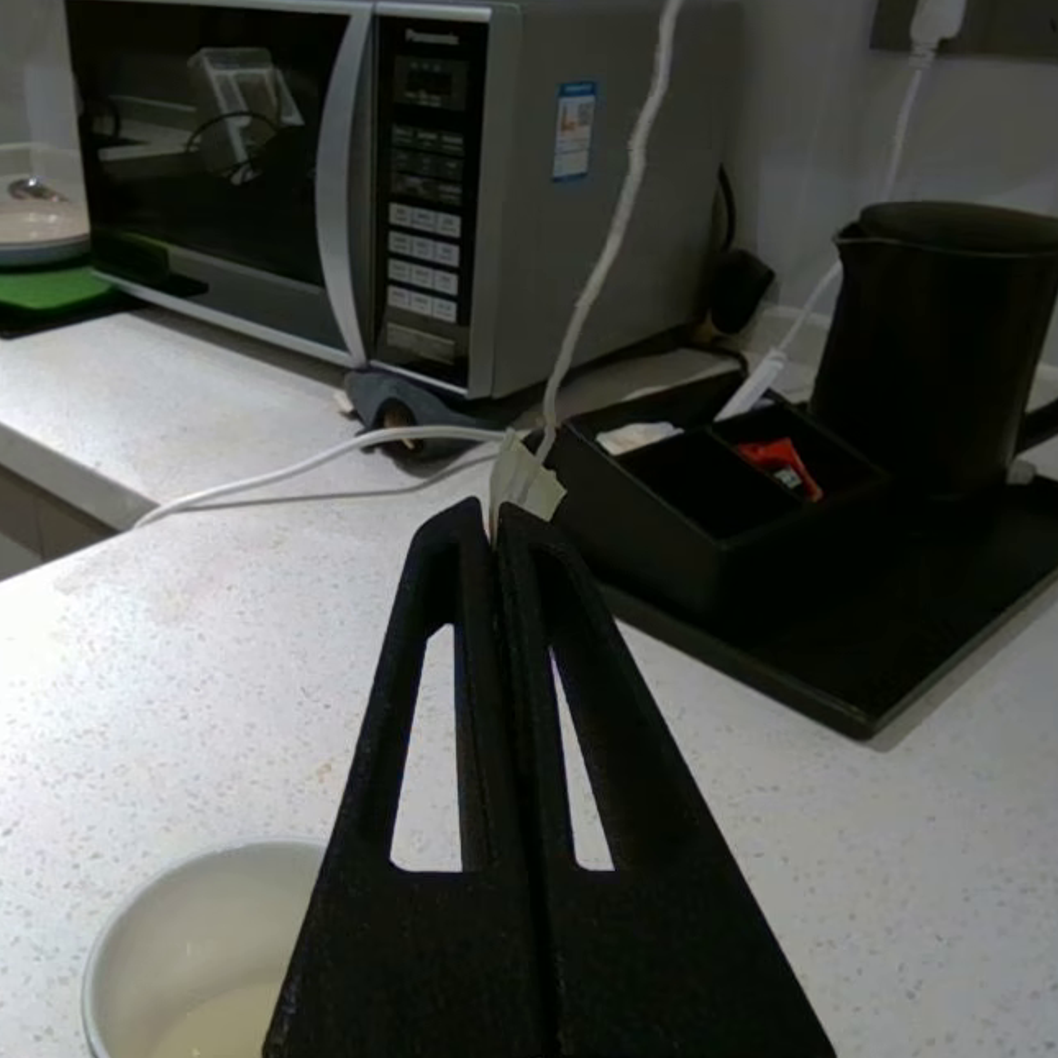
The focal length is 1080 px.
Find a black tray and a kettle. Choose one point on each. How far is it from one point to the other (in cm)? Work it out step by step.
Black tray: pixel (924, 624), depth ≈ 56.2 cm
Kettle: pixel (948, 346), depth ≈ 60.0 cm
Difference in the image plane ≈ 15.7 cm
Depth difference = 60.0 - 56.2 = 3.8 cm
Distance = √(difference in the image plane² + depth difference²) = √(15.7² + 3.8²) = 16.2 cm
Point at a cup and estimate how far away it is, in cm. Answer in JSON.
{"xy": [184, 993], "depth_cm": 28.6}
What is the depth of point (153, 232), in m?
0.916
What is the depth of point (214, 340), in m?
0.938
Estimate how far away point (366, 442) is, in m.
0.722
